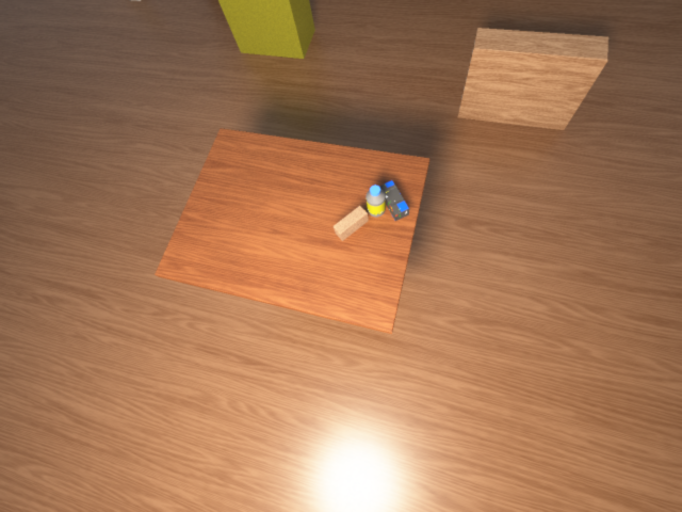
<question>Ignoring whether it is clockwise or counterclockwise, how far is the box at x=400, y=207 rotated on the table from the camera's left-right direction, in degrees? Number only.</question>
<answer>66</answer>
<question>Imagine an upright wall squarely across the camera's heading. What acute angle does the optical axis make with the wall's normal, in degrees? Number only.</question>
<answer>68</answer>
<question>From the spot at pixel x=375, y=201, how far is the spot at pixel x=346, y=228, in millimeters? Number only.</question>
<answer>119</answer>
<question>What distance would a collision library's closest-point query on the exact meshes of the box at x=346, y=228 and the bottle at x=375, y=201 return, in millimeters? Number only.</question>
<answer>18</answer>
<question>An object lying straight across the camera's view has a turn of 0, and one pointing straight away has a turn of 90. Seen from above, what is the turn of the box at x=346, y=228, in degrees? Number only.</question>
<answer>38</answer>
